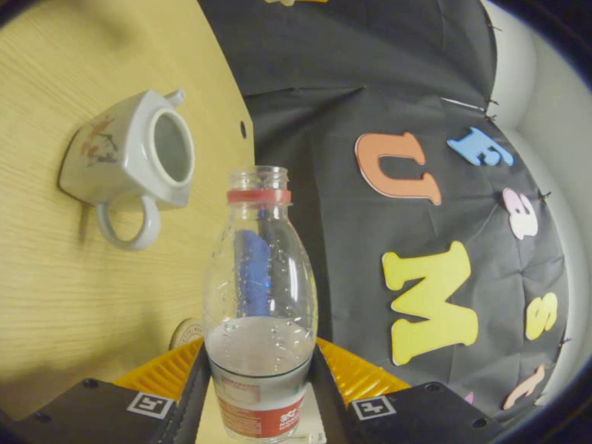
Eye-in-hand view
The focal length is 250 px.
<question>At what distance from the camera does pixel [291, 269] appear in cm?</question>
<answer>~10.8 centimetres</answer>
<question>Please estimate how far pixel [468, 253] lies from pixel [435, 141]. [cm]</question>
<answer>~53.6 centimetres</answer>
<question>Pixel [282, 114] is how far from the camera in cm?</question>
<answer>~94.7 centimetres</answer>
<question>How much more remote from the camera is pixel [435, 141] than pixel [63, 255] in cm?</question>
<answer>~75.6 centimetres</answer>
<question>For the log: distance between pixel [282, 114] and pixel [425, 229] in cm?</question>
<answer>~74.7 centimetres</answer>
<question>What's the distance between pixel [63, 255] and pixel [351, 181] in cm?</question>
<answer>~74.8 centimetres</answer>
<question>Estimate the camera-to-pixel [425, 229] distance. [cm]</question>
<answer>~69.1 centimetres</answer>
